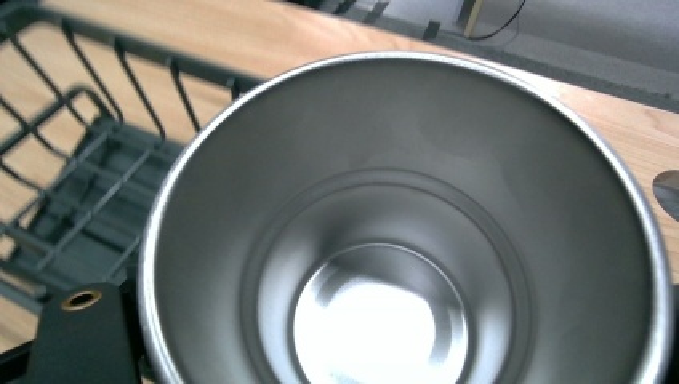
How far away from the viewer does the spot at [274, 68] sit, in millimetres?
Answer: 284 mm
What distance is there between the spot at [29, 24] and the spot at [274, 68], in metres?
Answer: 0.163 m
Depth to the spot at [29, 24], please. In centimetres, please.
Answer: 14.4 cm
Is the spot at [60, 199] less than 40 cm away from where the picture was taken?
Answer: yes
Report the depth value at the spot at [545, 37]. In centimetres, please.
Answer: 145.2 cm
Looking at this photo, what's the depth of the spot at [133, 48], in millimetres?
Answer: 135 mm
